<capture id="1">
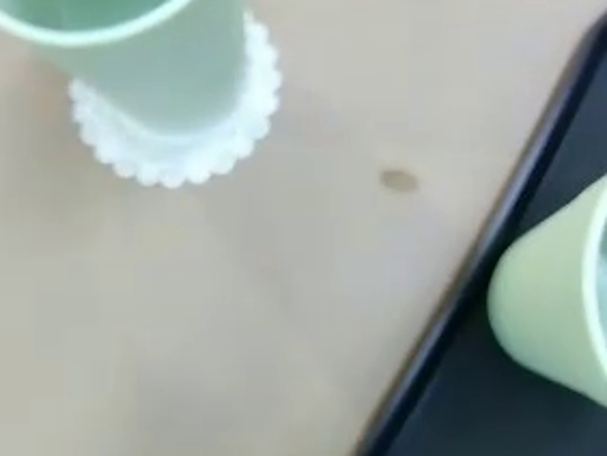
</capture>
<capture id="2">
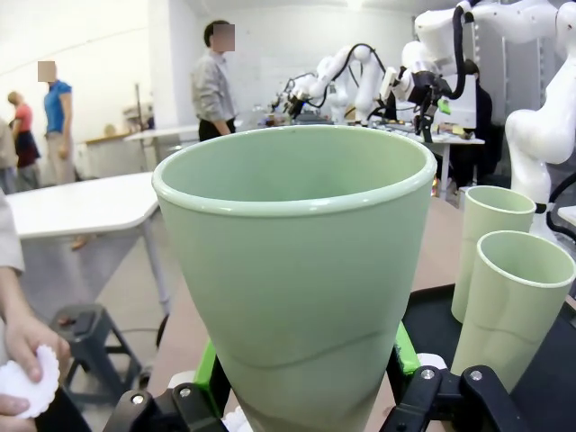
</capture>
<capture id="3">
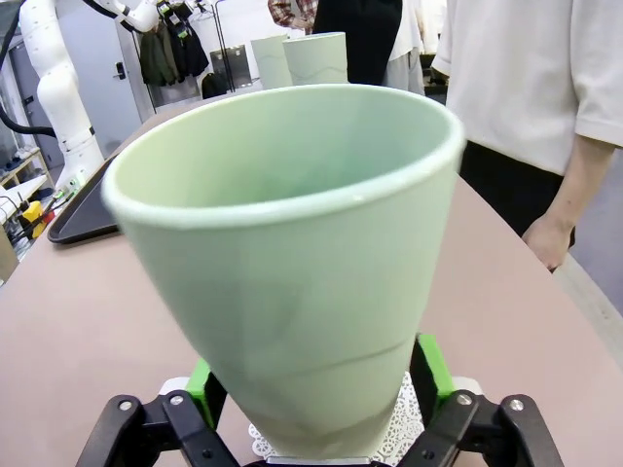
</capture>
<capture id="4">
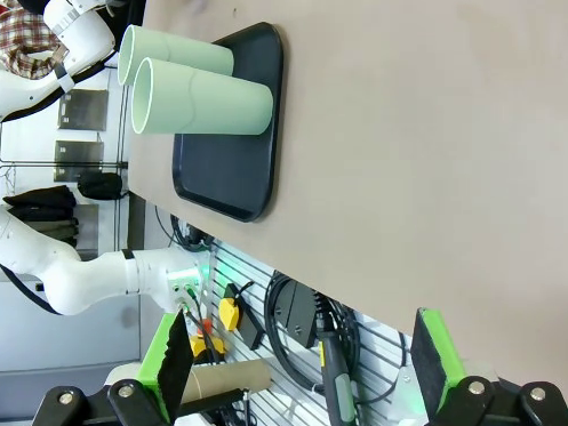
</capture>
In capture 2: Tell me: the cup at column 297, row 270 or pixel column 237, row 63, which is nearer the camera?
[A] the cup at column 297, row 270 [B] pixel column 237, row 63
[A]
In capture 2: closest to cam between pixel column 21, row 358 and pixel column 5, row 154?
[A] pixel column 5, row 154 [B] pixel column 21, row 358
[B]
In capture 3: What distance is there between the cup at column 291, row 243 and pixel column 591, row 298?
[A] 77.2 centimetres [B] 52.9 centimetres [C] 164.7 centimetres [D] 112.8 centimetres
[C]
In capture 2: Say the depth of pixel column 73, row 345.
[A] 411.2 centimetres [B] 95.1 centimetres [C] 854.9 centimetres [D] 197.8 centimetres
[B]
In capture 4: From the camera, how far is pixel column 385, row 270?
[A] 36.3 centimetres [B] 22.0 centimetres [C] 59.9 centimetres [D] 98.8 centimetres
[A]
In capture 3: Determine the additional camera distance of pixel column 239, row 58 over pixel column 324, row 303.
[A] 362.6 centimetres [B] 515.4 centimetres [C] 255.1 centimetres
[A]
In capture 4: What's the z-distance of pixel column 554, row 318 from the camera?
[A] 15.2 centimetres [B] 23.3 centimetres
[B]
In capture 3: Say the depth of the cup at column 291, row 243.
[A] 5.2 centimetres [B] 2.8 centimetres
[A]
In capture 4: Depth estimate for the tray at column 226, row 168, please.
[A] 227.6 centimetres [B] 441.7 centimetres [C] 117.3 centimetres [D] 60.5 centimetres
[D]
